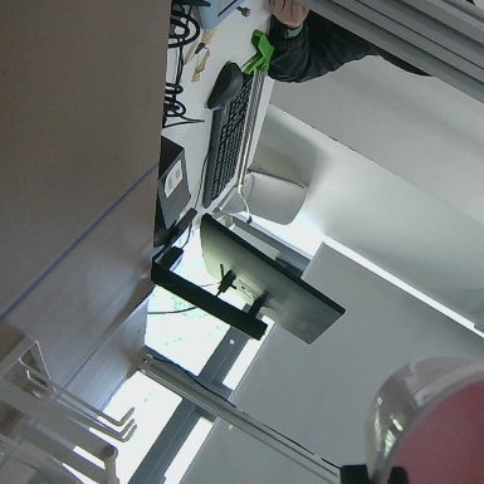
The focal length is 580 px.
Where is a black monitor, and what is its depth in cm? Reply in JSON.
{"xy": [268, 283], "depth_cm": 113.8}
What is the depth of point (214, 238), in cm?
111.6
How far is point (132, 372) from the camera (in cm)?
138.5
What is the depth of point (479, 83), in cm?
48.9
